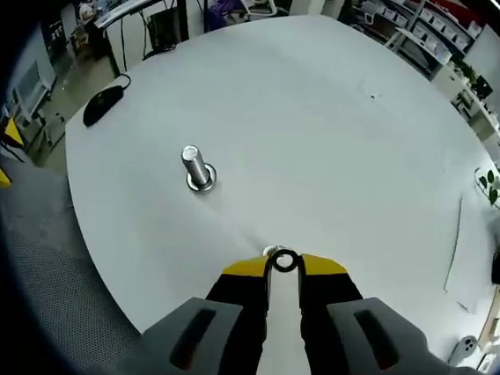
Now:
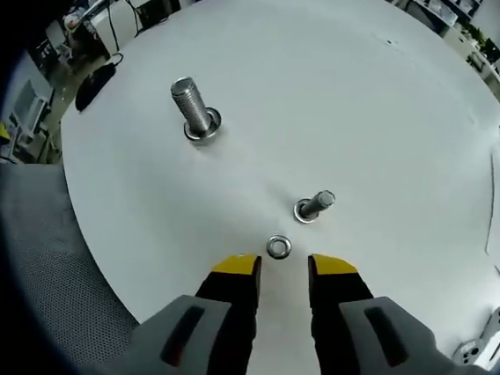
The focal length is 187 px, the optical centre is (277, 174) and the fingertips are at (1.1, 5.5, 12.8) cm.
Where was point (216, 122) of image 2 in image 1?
[213, 178]
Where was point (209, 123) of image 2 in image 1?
[207, 178]
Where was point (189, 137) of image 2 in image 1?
[190, 187]
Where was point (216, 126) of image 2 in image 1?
[212, 181]
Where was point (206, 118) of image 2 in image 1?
[205, 175]
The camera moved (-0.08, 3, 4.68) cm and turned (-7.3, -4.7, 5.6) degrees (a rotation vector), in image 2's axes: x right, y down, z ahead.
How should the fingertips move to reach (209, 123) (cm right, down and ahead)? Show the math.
Match in image 1: (207, 178)
Lens distortion: too large to triangulate
Depth by eye ≈ 15.0 cm
Right of the camera ≈ -5.8 cm
Down from the camera ≈ -4.4 cm
From the fingertips = (right, down, depth) - fingertips = (-5.8, -4.4, 15.0) - (1.1, 5.5, 12.8) = (-6.9, -9.9, 2.2) cm
If I closed now, would that point be between the fingertips? no
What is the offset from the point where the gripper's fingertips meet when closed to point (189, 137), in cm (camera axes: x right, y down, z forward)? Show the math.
Match in image 1: (190, 187)
Lens distortion: too large to triangulate
Depth by eye ≈ 15.0 cm
Right of the camera ≈ -7.8 cm
Down from the camera ≈ -3.3 cm
From the fingertips = (right, down, depth) - fingertips = (-7.8, -3.3, 15.0) - (1.1, 5.5, 12.8) = (-8.9, -8.8, 2.2) cm
If I closed now, would that point be between the fingertips? no
